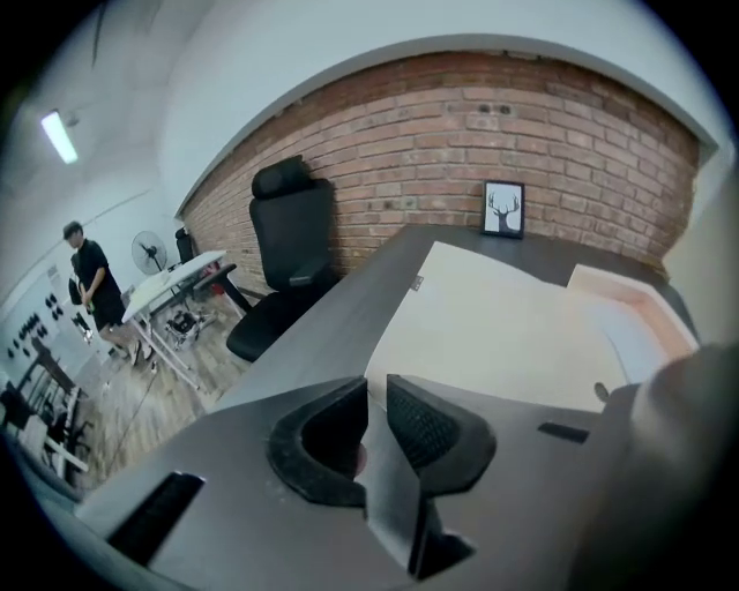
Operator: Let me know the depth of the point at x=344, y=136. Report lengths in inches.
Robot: 23.2 in from the camera.
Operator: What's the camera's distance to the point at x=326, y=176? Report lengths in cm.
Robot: 73.0 cm from the camera.
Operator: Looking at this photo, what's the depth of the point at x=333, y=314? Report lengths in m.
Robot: Approximately 0.277 m.
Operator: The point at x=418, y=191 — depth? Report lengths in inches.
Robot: Estimated at 24.0 in.
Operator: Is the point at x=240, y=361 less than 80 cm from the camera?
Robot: No
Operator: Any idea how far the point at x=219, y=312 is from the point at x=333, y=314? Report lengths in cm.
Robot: Straight line: 228.9 cm.
